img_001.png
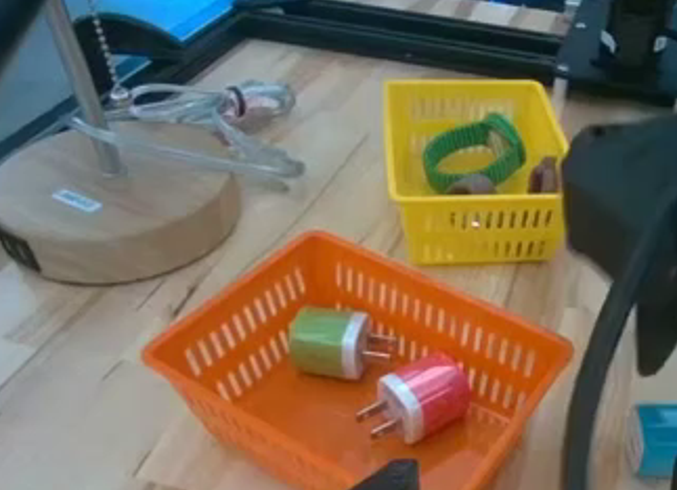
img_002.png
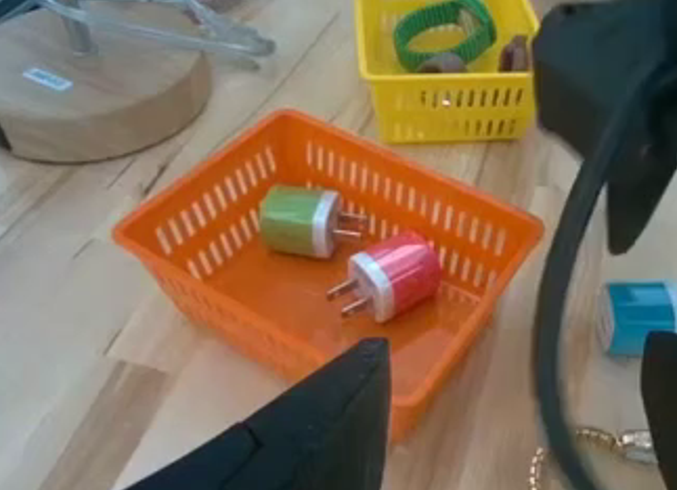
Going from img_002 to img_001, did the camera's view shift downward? no
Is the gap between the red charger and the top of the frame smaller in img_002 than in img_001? yes
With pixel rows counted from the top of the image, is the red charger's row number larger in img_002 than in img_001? no
